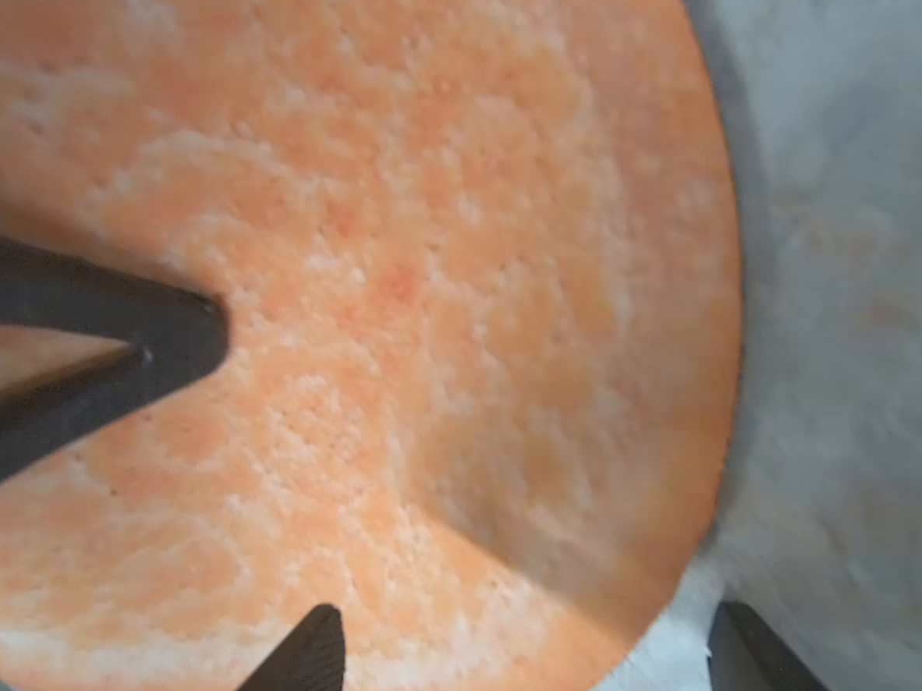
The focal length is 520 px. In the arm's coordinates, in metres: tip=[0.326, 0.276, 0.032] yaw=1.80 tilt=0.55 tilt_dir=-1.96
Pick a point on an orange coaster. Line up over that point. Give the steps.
Orange coaster: at (311, 73)
Spot straight below the gripper: (556, 586)
Offset right in the picture ~ -0.040 m
Offset up in the picture ~ 0.090 m
Picture right, in the arm's axes = (cos(yaw), sin(yaw)) = (cos(1.80), sin(1.80)) = (-0.227, 0.974)
Picture up, in the arm's axes = (-sin(yaw), cos(yaw)) = (-0.974, -0.227)
Move = offset right * picture right + offset up * picture up = -0.040 * (-0.227, 0.974) + 0.090 * (-0.974, -0.227) = (-0.079, -0.059) m
Goal = tip + move = (0.326, 0.276) + (-0.079, -0.059) = (0.247, 0.217) m
Distance to move = sqrt((-0.079)**2 + (-0.059)**2) = 0.099 m
Lined up to begin with (within 0.02 m)? 0.099 >= 0.02, so no
